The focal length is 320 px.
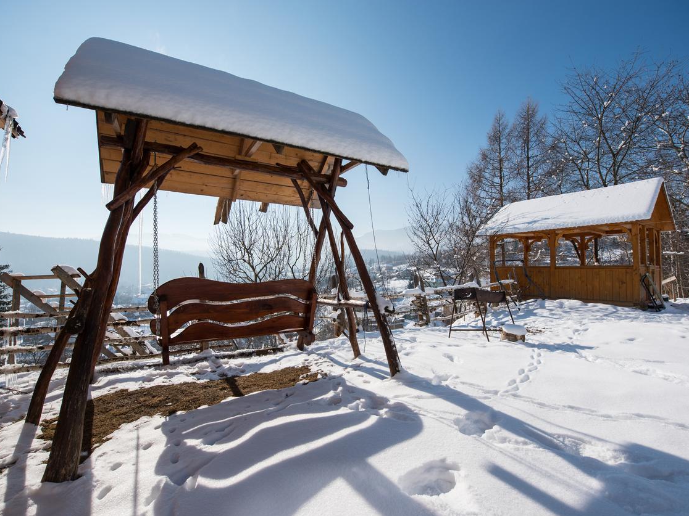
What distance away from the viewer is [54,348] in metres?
2.76

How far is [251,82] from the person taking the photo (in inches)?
149

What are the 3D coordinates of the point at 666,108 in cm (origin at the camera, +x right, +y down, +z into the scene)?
(1518, -704, 1502)

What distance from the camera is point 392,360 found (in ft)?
12.3

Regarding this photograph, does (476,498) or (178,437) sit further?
(178,437)

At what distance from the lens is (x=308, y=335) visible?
15.6 ft

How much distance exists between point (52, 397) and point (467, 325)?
8243 mm

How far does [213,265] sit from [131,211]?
17.0 meters

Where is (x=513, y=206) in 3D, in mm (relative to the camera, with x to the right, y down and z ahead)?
(7610, -2305, 14416)

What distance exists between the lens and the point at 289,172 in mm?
4290

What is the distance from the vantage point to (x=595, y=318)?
834 centimetres

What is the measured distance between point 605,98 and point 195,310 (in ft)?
75.8

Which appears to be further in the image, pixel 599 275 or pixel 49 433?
pixel 599 275

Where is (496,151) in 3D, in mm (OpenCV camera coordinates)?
(9472, -6624, 20003)

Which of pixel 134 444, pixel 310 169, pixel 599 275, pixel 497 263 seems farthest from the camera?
pixel 497 263

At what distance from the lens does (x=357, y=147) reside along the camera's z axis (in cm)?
352

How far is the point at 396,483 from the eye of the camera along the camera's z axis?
5.86ft

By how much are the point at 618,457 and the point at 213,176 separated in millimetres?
5074

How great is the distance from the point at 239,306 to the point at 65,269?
6.22 meters

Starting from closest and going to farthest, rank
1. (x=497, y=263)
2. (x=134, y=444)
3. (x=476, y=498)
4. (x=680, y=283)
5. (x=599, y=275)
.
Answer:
(x=476, y=498)
(x=134, y=444)
(x=599, y=275)
(x=497, y=263)
(x=680, y=283)

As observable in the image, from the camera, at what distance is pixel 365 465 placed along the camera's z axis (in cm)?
195

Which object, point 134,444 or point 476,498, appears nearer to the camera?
point 476,498

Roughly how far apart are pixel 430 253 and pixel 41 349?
1336cm
